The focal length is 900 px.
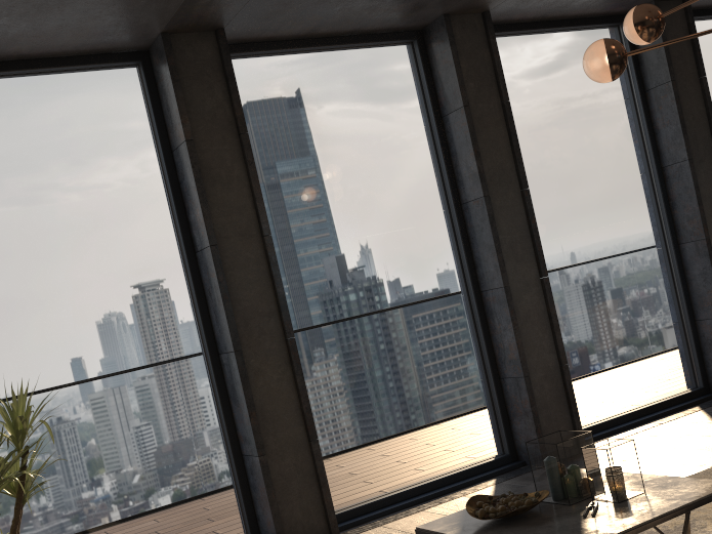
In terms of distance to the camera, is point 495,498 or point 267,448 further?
point 267,448

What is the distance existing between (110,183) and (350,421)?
2.03 m

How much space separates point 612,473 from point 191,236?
2.77 meters

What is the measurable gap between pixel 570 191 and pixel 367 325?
1.98 metres

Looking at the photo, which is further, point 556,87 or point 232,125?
point 556,87

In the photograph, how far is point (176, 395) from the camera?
201 inches

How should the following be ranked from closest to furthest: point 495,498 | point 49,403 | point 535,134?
point 495,498 < point 49,403 < point 535,134

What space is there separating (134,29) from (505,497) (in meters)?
3.09

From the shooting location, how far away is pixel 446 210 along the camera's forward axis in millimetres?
6147

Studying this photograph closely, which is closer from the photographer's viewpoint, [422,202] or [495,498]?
[495,498]

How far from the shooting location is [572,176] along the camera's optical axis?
22.0ft

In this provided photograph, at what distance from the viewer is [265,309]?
5145mm

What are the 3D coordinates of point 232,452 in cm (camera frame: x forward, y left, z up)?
(516, 72, -107)

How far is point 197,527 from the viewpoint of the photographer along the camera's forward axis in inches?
198

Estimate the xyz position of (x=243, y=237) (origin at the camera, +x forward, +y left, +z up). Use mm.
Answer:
(5142, 640, 167)

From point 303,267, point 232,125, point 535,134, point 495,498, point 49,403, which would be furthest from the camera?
point 535,134

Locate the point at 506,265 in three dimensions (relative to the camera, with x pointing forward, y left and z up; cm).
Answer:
(599, -99, 0)

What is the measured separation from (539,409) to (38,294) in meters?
3.23

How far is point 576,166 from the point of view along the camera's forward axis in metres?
6.74

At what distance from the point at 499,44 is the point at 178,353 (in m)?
3.22

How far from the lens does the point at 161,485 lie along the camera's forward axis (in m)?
4.98

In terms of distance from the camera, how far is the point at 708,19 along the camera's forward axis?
761cm

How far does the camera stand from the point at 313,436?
514 centimetres
